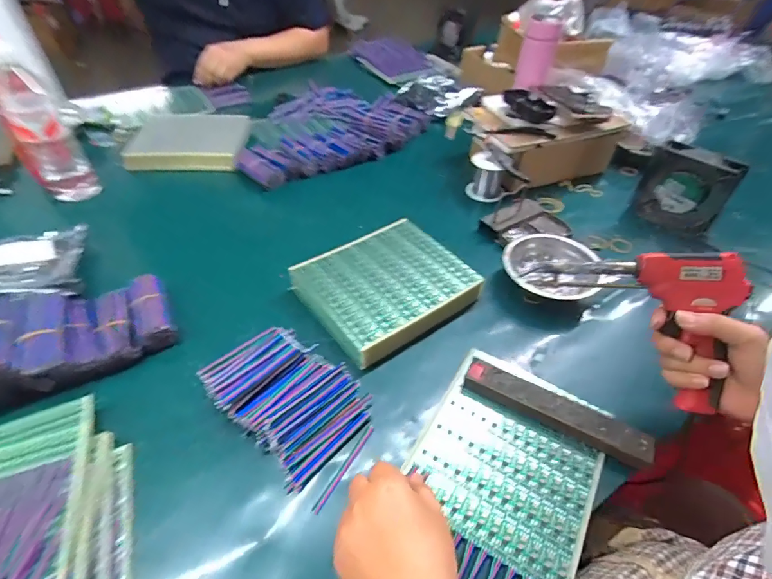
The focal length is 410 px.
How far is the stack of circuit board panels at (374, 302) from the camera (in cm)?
55.2
